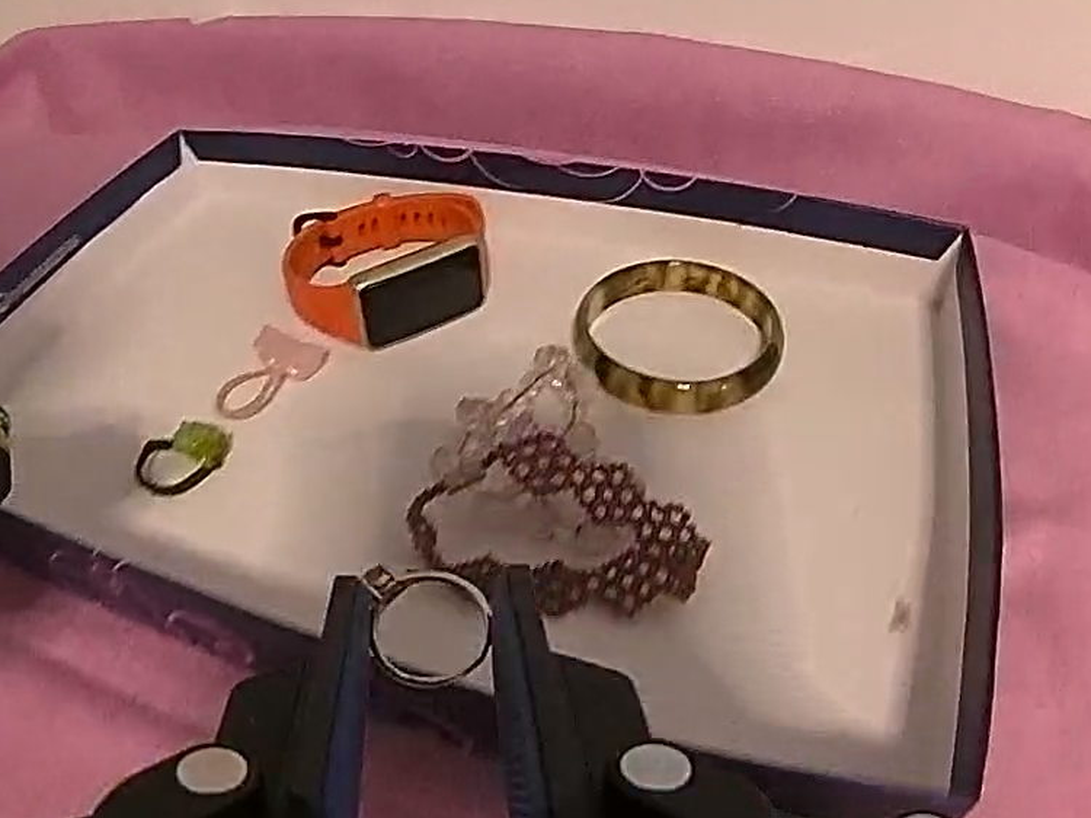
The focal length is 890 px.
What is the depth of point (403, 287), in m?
0.26
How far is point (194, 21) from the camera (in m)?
0.44
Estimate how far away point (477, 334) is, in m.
0.27
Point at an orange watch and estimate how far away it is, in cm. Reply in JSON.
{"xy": [383, 304], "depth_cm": 26.2}
